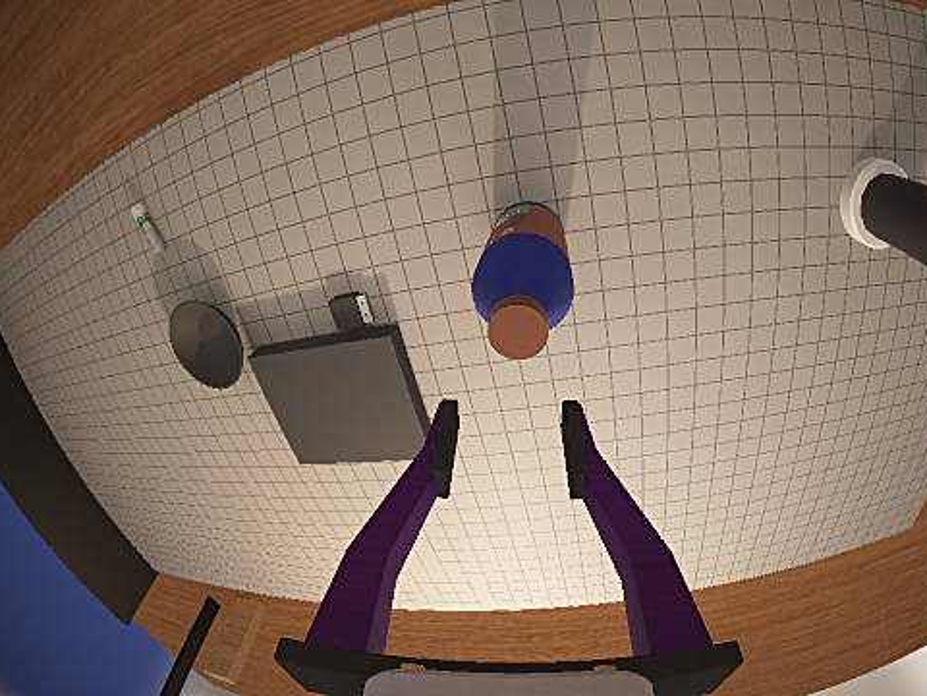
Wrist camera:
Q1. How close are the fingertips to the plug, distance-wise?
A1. 12.2 inches

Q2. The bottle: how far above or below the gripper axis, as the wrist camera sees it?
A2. up by 0.5 inches

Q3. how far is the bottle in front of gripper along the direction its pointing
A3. 4.0 inches

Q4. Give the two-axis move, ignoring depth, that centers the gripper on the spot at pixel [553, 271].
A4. right by 0.9 inches; up by 0.5 inches

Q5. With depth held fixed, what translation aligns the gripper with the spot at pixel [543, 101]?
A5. right by 1.0 inches; up by 4.3 inches

